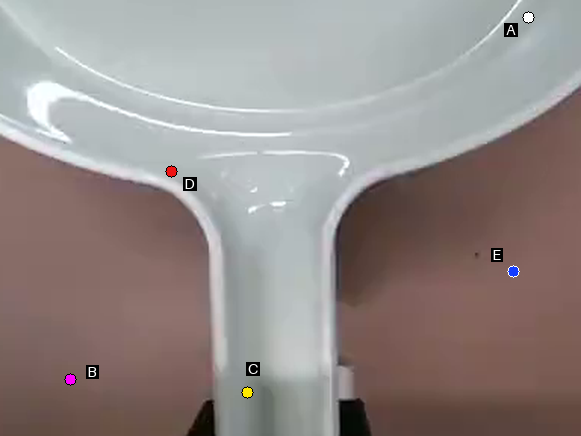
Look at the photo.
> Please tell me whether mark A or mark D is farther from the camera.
Of mark A and mark D, the one farther from the camera is mark A.
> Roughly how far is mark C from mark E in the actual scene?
The actual distance between mark C and mark E is close to 14.6cm.
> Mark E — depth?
From the lens, mark E is about 23.7cm away.
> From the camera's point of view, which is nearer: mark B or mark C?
Of mark C and mark B, the one nearer the lens is mark C.
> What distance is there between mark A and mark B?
Mark A and mark B sit about 22.0cm from each other.
